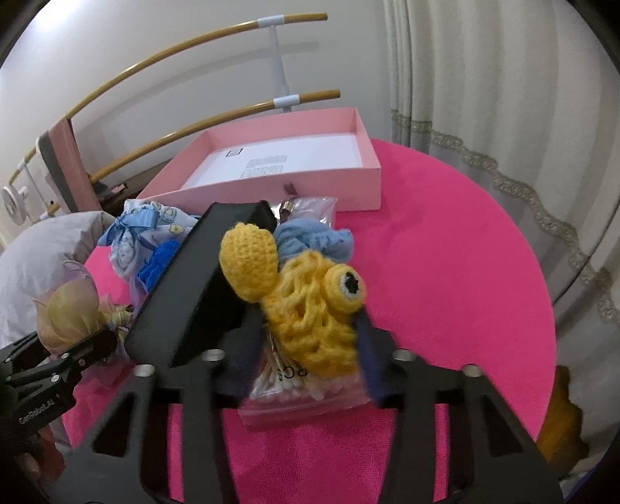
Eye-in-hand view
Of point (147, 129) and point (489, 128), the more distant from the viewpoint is point (147, 129).
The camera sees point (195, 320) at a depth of 111 mm.
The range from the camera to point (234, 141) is 416 mm.
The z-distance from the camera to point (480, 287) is 153 mm.
